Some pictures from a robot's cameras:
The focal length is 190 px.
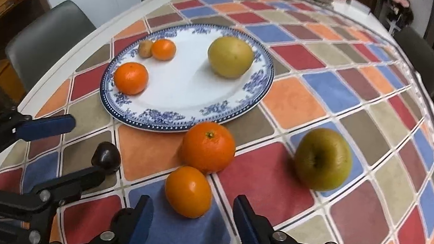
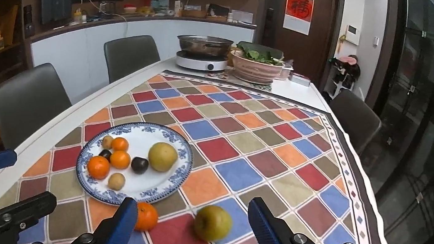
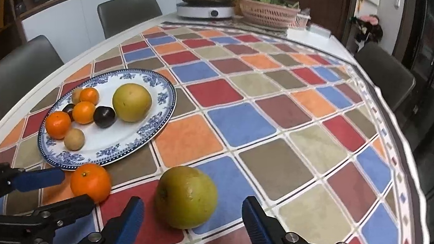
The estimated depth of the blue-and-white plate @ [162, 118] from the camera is 223 mm.
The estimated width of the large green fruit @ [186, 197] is 47 mm.
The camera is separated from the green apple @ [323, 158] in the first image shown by 110 mm.
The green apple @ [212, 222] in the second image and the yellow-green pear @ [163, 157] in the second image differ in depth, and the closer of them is the green apple.
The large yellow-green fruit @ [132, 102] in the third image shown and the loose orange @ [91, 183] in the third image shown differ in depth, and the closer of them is the loose orange.
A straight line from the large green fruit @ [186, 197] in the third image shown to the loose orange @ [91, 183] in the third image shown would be 87 mm long.
